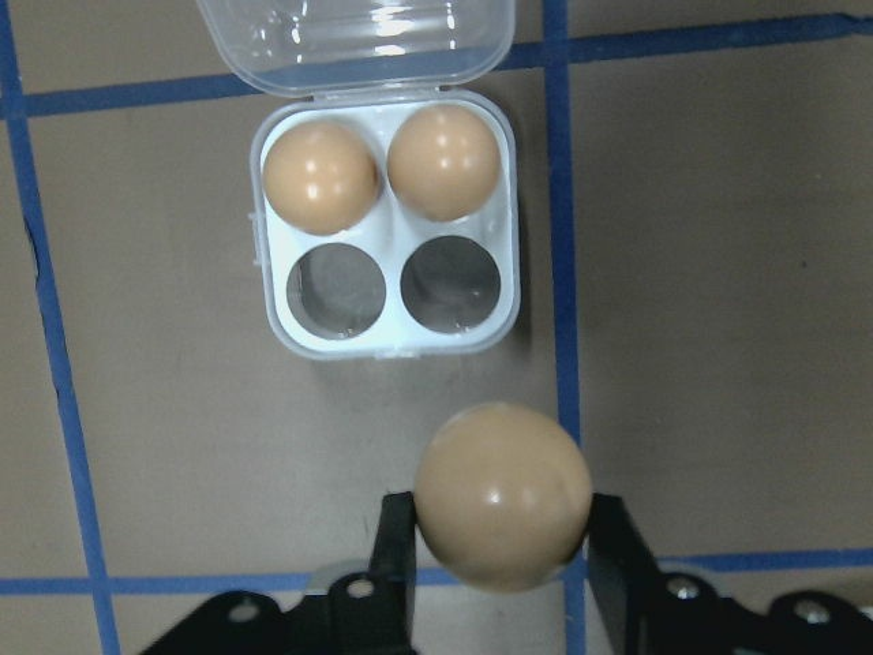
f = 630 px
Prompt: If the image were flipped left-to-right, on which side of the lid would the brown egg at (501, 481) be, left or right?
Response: left

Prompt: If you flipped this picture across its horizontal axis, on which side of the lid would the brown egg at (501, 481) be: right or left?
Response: right

